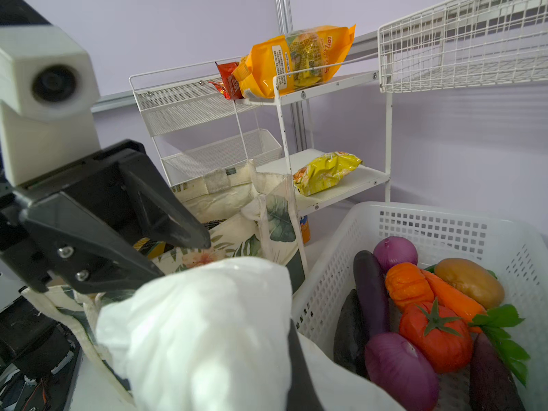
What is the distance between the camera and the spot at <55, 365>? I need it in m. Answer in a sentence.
The spot at <55, 365> appears at a camera distance of 0.402 m.

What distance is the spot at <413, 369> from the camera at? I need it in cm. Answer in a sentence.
Along the camera's viewing axis, the spot at <413, 369> is 23.8 cm out.

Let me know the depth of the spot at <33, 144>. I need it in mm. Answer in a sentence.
The distance between the lens and the spot at <33, 144> is 126 mm.

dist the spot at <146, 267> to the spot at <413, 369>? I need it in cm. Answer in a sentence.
In the real scene, the spot at <146, 267> and the spot at <413, 369> are separated by 26.9 cm, point to point.

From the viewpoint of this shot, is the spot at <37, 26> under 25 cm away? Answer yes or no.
Yes.

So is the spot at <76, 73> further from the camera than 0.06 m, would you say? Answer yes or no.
Yes.

